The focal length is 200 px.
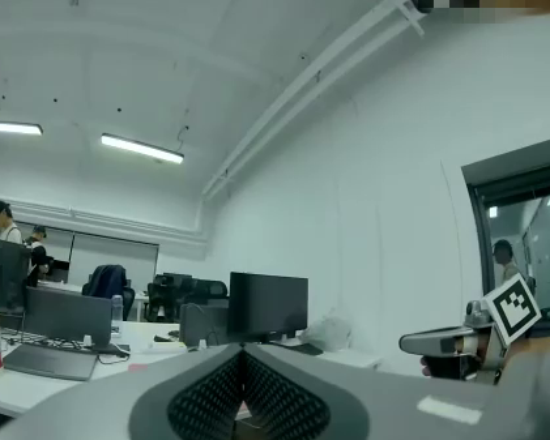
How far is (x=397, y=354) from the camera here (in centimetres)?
91.8

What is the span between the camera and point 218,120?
2.769 metres

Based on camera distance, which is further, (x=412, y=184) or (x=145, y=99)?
(x=145, y=99)

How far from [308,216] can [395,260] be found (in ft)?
2.859

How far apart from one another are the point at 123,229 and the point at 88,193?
0.950 m

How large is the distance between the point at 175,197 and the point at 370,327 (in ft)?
12.376

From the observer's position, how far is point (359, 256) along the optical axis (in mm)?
1335

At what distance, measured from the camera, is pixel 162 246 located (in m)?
3.504

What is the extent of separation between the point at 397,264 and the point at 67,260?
4.791m

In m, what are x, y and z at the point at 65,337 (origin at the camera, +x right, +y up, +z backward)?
(-0.975, -0.538, -0.505)

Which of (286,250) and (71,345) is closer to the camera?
(71,345)

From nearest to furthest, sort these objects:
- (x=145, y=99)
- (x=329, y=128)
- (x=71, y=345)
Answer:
(x=71, y=345)
(x=329, y=128)
(x=145, y=99)

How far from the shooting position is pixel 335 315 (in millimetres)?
1194

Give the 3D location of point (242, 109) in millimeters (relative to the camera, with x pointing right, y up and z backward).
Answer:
(-415, 1587, -2630)

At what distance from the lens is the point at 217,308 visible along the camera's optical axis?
1013 millimetres

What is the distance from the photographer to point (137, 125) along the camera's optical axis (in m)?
2.542

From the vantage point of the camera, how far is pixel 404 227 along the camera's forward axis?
3.759ft

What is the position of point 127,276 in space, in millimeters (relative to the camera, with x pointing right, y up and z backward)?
(-2821, -1035, -3019)

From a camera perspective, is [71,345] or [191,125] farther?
[191,125]

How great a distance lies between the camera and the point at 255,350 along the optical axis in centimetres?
9.0

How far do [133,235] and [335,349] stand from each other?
3.718 meters

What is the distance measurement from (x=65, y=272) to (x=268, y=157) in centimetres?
413.1

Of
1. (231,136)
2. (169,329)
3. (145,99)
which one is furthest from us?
(231,136)
